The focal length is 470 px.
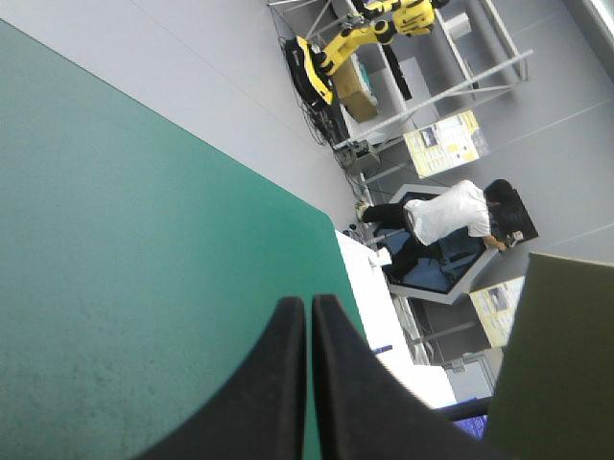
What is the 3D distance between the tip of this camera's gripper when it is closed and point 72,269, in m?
0.328

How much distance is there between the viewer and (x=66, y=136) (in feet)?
1.442

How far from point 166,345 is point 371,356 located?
39.7 cm

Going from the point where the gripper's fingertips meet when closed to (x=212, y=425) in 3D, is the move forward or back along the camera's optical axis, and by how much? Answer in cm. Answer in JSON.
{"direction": "back", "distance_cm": 5.4}

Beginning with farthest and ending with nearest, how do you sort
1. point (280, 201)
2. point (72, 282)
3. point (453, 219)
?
1. point (453, 219)
2. point (280, 201)
3. point (72, 282)

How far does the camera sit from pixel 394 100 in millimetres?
4150

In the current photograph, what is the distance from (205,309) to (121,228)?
5.06 inches

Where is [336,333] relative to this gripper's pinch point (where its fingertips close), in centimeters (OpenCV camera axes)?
(0.5, -0.6, -2.5)

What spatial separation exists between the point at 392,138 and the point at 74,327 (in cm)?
398.7

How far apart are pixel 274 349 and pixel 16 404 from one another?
0.996ft

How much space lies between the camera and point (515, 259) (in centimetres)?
400.3

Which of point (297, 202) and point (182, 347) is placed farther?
point (297, 202)

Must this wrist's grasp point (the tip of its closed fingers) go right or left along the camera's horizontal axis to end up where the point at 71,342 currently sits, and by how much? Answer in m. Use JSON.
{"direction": "left", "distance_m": 0.176}

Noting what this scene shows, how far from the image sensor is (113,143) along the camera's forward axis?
492mm

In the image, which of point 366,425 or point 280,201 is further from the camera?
point 280,201

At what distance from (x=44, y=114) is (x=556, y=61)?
175.98 inches

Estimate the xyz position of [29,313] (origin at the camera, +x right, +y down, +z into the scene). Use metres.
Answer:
(-0.195, 0.077, 0.341)

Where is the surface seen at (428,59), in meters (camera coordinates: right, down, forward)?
(1.137, -1.335, 4.334)

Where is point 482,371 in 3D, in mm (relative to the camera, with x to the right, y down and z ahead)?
(974, 901, 2605)

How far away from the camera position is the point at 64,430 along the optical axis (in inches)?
13.04

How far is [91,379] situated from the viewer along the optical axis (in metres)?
0.364

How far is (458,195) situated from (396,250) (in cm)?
72.9

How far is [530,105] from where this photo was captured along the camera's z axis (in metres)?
4.077

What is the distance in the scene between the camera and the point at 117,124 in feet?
1.668

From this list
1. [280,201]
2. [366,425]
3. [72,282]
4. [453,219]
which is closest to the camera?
[366,425]

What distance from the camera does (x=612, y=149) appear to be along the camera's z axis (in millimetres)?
3809

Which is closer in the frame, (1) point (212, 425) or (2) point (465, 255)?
(1) point (212, 425)
